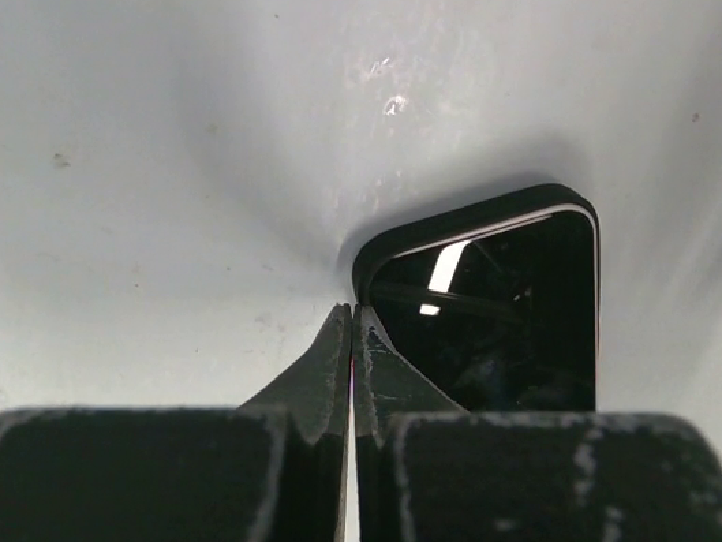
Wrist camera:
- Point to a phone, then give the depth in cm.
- column 498, row 309, 15.7 centimetres
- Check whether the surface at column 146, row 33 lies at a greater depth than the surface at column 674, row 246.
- No.
